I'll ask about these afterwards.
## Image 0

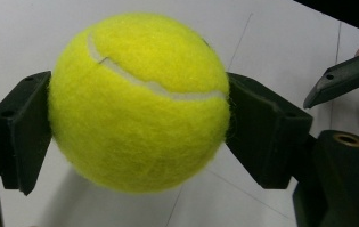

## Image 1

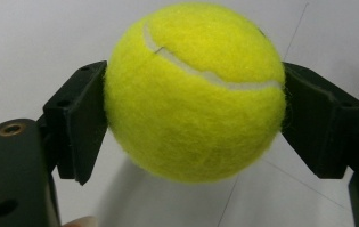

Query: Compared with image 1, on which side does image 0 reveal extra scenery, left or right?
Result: right
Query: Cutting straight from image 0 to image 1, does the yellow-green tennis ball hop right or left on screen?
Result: right
